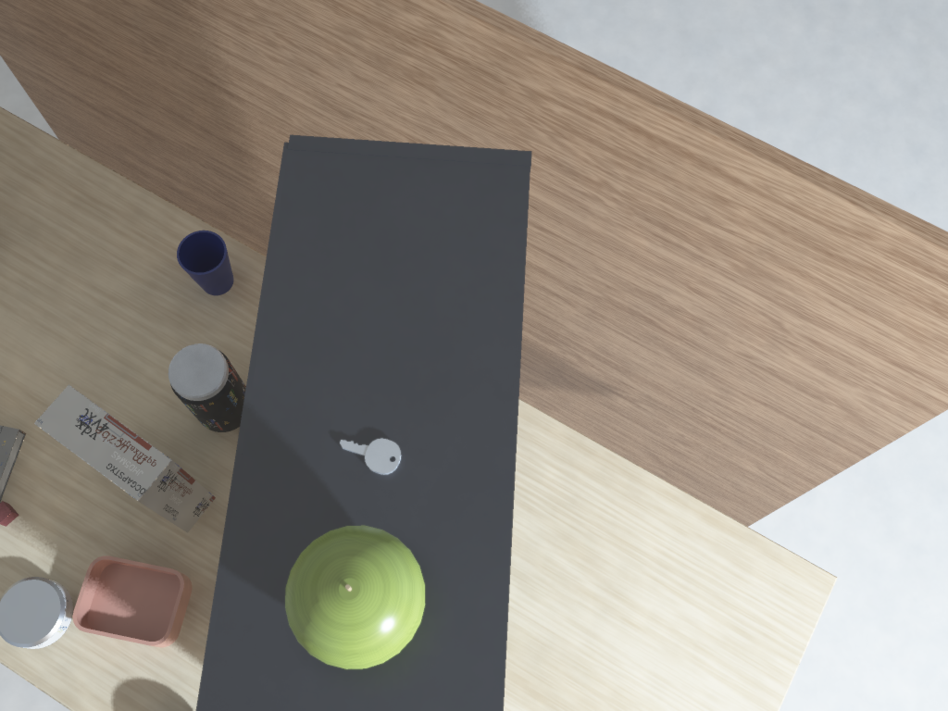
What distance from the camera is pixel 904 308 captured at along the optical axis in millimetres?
1074

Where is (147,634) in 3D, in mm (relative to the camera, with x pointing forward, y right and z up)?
(1184, -411, -351)

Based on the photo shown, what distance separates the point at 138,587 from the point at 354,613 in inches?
31.28

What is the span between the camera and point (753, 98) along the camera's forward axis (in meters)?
2.50

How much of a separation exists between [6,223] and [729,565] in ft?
3.72

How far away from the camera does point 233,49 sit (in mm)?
1412

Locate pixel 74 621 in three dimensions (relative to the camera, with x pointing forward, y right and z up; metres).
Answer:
(1.152, -0.489, -0.326)

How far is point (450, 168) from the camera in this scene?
2.287 feet

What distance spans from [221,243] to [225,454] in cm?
28.7

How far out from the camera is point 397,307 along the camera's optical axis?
2.157 ft

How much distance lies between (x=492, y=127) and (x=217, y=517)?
62.5 centimetres

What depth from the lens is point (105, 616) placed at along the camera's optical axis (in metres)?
1.19

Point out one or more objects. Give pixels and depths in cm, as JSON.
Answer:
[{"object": "tray", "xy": [132, 601], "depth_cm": 119.7}, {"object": "jar", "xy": [208, 386], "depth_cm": 114.3}]

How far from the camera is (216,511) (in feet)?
4.08

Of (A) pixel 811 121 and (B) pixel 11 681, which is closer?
(B) pixel 11 681

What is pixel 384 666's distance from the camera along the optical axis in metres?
0.57

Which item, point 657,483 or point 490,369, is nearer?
point 490,369

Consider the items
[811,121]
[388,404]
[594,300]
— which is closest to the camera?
[388,404]
